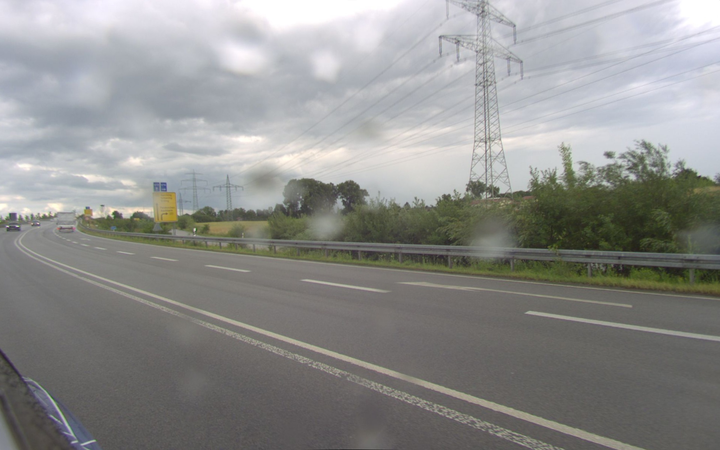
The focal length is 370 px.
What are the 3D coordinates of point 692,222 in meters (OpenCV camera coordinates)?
(10.68, -0.02, 11.82)

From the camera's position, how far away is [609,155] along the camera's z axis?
14.2 metres

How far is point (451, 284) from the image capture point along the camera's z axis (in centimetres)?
941

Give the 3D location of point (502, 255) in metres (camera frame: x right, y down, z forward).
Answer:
(4.38, 0.90, 11.08)

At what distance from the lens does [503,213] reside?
15.2 meters

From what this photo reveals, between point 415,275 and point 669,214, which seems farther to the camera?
point 669,214

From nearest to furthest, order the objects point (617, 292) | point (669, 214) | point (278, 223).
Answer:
point (617, 292) → point (669, 214) → point (278, 223)

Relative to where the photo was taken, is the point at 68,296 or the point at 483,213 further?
the point at 483,213

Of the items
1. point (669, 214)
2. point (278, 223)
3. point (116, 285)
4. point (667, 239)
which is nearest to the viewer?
point (116, 285)

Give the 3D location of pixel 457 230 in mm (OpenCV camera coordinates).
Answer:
(4303, 269, 15596)

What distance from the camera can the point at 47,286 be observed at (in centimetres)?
984

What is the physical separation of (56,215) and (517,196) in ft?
224

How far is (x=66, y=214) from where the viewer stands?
5952cm

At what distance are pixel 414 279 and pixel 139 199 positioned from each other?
32890 millimetres

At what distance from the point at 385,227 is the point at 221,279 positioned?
11.1m

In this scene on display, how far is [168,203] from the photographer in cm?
3621

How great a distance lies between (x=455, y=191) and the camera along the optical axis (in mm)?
19247

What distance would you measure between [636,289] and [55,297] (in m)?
13.0

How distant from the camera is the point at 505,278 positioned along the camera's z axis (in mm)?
10603

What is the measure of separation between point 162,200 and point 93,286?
28.9 meters

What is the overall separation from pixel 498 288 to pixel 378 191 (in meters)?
13.6

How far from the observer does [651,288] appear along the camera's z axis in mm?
8440

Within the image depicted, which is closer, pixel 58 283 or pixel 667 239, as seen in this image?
pixel 58 283
